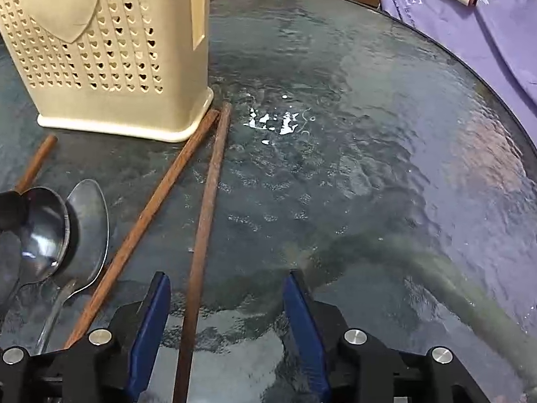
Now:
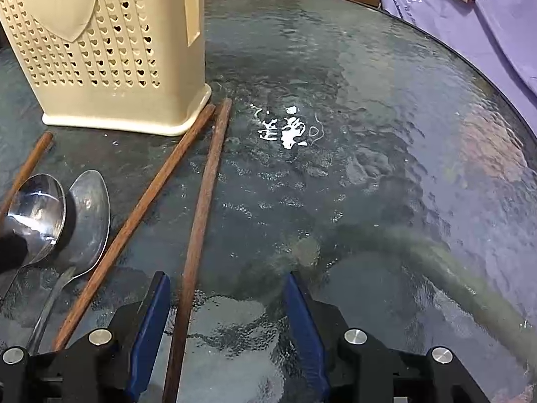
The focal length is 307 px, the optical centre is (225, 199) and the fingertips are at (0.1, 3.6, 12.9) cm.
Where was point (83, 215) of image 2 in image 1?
[82, 227]
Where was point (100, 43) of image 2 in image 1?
[100, 45]
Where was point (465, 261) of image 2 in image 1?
[465, 273]
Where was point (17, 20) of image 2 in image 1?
[13, 18]
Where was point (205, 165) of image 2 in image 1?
[207, 173]
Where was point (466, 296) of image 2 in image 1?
[466, 308]
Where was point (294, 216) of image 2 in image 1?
[298, 227]
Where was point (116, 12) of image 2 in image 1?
[119, 12]
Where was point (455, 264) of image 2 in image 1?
[456, 276]
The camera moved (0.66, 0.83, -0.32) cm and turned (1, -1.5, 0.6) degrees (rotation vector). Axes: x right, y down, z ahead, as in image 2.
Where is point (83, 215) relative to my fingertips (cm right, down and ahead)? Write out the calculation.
Same point in image 1: (82, 227)
Lens distortion: large, but it mostly cancels out here
Corrected for the turn = (82, 227) rotated by (-1, 1.5, -0.6) degrees = (92, 233)
Shift in y = 233 − 215 = 18 px
Pixels from centre = 233 − 199 = 34 px
Depth = (focal length × move down − pixels from centre × move ahead) ÷ shift = (307 × 0.83 − 34 × (-0.32)) ÷ 18 = (254.81 − (-10.88)) ÷ 18 = 265.69 ÷ 18 = 14.8 cm
Right of the camera ≈ -7.5 cm
Down from the camera ≈ 0.8 cm
Offset = (right, down, depth) − fingertips = (-7.5, 0.8, 14.8) − (0.1, 3.6, 12.9) = (-7.6, -2.8, 1.9) cm
Between the fingers? no
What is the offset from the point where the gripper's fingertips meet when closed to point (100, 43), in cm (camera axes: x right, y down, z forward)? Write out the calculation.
Same point in image 1: (100, 45)
Lens distortion: too large to triangulate
Depth by eye ≈ 14.8 cm
Right of the camera ≈ -7.2 cm
Down from the camera ≈ -8.9 cm
Offset = (right, down, depth) − fingertips = (-7.2, -8.9, 14.8) − (0.1, 3.6, 12.9) = (-7.3, -12.5, 1.9) cm
Between the fingers? no
